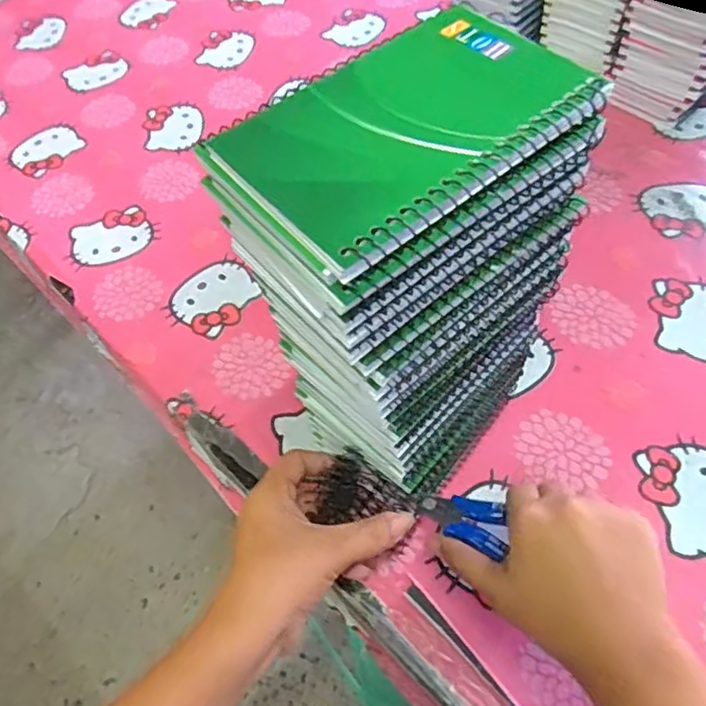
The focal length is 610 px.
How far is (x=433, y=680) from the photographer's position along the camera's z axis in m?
0.375

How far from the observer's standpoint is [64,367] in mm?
1580

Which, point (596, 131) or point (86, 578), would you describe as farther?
point (86, 578)

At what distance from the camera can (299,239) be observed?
205 mm

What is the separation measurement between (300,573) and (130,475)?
46.90 inches

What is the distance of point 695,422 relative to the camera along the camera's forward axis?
45.5 centimetres

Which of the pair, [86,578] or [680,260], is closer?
[680,260]

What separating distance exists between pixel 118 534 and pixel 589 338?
3.848ft

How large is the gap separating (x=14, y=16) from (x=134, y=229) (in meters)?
0.527

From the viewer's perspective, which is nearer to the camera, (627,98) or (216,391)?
(216,391)

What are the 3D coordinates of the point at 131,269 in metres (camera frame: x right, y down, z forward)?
(-0.212, -0.080, 0.592)

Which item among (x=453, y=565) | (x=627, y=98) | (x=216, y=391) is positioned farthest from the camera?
(x=627, y=98)

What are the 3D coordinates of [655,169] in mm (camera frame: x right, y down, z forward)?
(301, -183, 608)

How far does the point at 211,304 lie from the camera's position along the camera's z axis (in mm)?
558

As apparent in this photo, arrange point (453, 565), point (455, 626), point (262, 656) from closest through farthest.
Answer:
point (262, 656), point (453, 565), point (455, 626)

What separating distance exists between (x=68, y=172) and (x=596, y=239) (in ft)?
1.833

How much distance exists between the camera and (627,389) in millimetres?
476

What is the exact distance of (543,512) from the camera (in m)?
0.320

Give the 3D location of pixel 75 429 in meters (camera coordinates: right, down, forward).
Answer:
(-0.686, 0.190, 1.526)

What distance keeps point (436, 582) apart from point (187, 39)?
75.4 centimetres

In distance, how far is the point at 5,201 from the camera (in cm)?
65.1

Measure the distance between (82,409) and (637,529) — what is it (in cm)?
151.1

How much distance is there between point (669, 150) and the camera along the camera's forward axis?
0.621 meters
